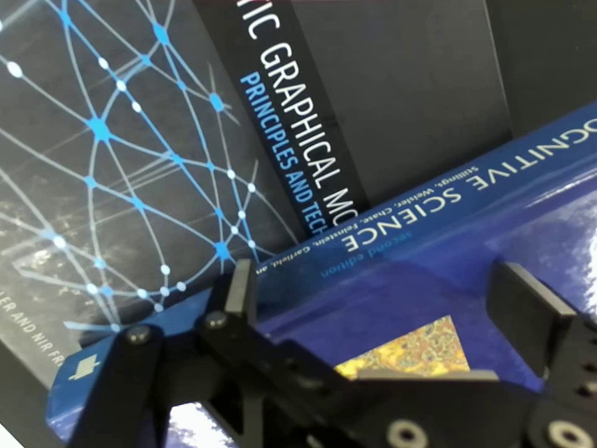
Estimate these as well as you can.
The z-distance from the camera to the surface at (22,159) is 155 mm.
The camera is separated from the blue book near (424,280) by 150 mm.
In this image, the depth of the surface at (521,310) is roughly 134 mm.
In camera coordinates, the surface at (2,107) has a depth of 147 mm.
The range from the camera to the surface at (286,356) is 94 mm.
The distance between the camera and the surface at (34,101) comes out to 147 mm.
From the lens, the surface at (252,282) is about 143 mm away.
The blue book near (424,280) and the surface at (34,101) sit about 151 mm from each other.
